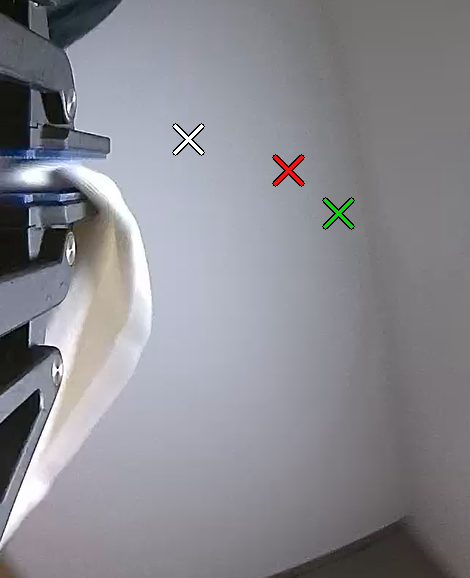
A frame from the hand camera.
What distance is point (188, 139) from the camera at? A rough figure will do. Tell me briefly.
About 1.8 m from the camera.

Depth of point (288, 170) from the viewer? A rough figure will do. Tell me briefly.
About 1.9 m from the camera.

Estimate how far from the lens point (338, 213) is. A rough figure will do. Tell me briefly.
2.0 m from the camera.

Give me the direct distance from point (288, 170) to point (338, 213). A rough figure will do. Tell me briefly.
0.3 m

